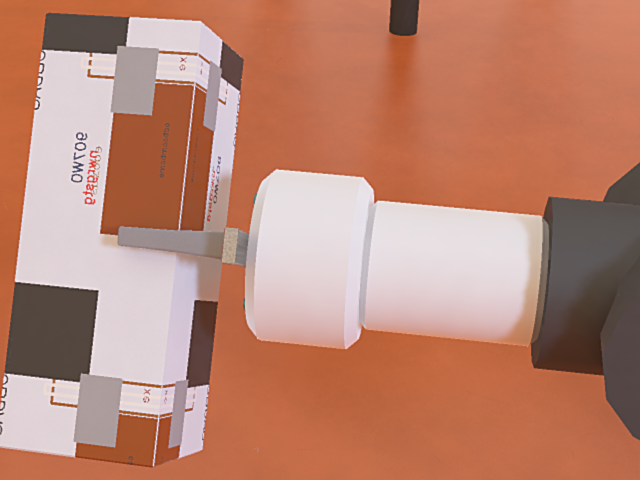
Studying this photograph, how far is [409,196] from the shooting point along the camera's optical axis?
2.925 feet

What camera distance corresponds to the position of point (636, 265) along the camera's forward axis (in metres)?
0.469

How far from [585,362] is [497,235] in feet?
0.203

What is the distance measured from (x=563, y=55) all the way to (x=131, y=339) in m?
0.763

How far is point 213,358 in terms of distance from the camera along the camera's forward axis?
27.84 inches

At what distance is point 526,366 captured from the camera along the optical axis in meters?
0.710

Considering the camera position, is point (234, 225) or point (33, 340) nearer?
point (33, 340)

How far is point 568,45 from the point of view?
3.856 ft

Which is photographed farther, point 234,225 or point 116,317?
point 234,225

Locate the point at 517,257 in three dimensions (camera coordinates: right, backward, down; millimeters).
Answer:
(79, -485, 7)

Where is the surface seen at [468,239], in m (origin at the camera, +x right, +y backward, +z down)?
(0.060, -0.489, 0.000)

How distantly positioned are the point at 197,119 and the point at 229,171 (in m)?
0.058

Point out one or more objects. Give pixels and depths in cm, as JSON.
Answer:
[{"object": "box", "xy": [92, 295], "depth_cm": 49.2}]

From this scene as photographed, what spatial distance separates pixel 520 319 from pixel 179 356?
141 mm

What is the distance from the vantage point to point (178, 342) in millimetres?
500

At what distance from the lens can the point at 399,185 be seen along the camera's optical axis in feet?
2.973

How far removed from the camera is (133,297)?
48.9cm

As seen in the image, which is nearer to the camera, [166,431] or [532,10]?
[166,431]
